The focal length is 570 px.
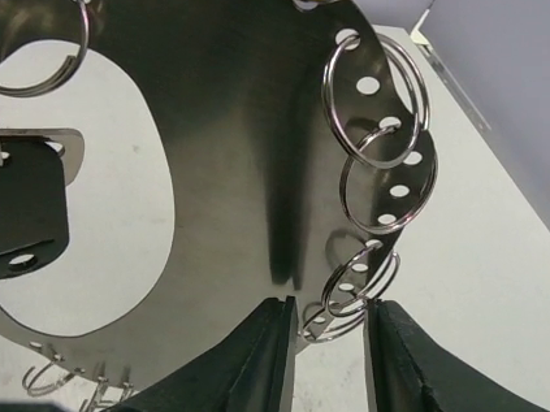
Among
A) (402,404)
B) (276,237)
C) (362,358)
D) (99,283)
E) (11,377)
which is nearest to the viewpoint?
(402,404)

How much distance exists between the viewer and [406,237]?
1.826 ft

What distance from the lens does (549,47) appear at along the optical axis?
0.688m

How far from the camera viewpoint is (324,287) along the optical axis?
0.144 meters

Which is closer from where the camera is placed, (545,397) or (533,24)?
(545,397)

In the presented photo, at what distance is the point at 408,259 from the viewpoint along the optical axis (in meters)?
0.537

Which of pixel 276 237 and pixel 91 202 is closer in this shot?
pixel 276 237

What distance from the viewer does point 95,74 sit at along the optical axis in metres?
0.551

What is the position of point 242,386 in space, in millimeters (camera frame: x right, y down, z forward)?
(-5, 28, 87)

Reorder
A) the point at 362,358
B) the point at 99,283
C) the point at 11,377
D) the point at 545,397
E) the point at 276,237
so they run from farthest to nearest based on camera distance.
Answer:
the point at 545,397, the point at 362,358, the point at 99,283, the point at 11,377, the point at 276,237

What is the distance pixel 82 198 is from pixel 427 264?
1.033ft

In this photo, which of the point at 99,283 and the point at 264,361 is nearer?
the point at 264,361

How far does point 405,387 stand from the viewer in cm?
8.4

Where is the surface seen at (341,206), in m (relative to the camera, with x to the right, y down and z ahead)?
(0.016, 0.000, 0.130)

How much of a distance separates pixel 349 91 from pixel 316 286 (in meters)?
0.055

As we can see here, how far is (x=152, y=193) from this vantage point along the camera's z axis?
484 millimetres

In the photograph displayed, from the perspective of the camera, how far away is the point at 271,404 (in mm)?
109

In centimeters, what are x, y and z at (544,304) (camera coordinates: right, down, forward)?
(28.5, 10.4, 56.4)

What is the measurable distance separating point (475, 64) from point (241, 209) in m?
0.755

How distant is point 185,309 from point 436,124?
617 millimetres

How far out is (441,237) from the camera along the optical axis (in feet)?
1.892

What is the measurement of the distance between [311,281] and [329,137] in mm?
43

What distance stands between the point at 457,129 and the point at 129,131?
42.1cm
